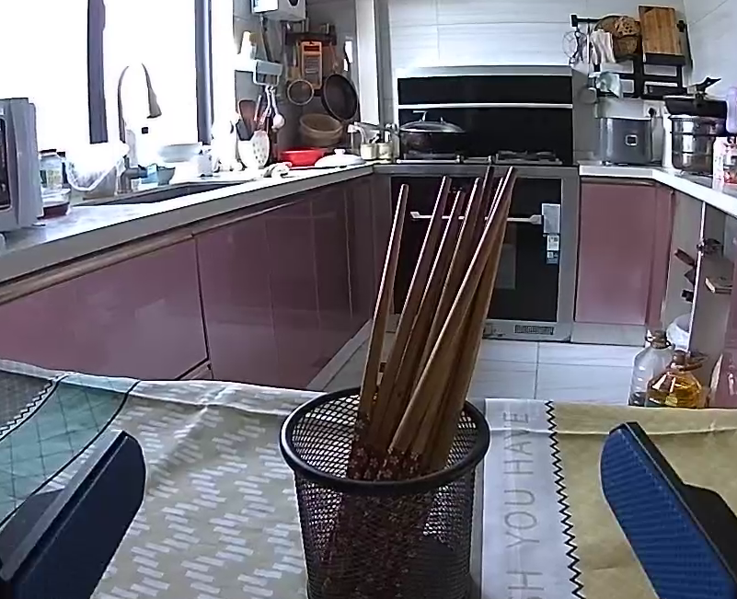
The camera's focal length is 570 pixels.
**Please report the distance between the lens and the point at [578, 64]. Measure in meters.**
2.51 meters.

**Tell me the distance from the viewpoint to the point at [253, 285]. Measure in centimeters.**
152 centimeters.

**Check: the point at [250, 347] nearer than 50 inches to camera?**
No.

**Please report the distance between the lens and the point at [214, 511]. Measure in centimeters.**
32 centimeters.

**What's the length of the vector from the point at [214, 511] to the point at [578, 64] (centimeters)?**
278 centimeters.

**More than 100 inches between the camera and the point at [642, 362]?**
No.

